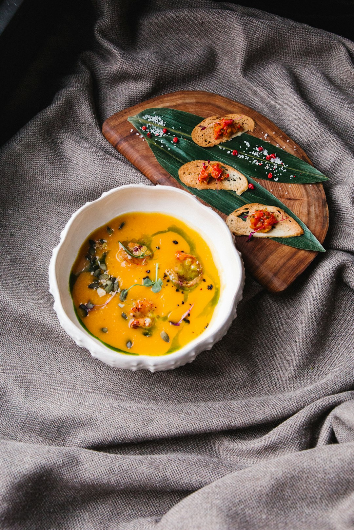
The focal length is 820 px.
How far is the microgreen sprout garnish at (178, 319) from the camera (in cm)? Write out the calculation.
Edge pixels: (193, 304), (174, 325)
Real size: about 3.0 cm
Size in pixels = sqrt((193 - 174)^2 + (325 - 304)^2) = 28 px
Depth = focal length * real size / size in pixels = 820 * 3.0 / 28 = 87.9 cm
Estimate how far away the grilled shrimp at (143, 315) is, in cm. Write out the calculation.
Edge pixels: (144, 298), (144, 328)
Real size: about 3.1 cm
Size in pixels = 328 - 298 = 30 px
Depth = focal length * real size / size in pixels = 820 * 3.1 / 30 = 84.7 cm
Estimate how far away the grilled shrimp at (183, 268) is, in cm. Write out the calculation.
Edge pixels: (194, 256), (176, 286)
Real size: about 3.7 cm
Size in pixels = sqrt((194 - 176)^2 + (286 - 256)^2) = 35 px
Depth = focal length * real size / size in pixels = 820 * 3.7 / 35 = 86.7 cm
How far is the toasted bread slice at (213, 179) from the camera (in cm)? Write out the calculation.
Edge pixels: (178, 171), (247, 181)
Real size: about 8.0 cm
Size in pixels = sqrt((247 - 178)^2 + (181 - 171)^2) = 70 px
Depth = focal length * real size / size in pixels = 820 * 8.0 / 70 = 93.7 cm
